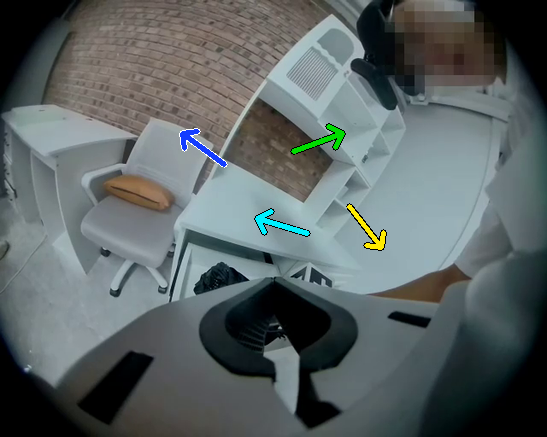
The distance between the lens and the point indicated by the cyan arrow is 48 cm.
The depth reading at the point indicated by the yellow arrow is 84 cm.
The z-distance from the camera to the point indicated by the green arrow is 79 cm.
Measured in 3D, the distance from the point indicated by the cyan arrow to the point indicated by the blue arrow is 69 cm.
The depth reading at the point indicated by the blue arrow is 59 cm.
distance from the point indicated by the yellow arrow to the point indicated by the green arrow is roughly 93 cm
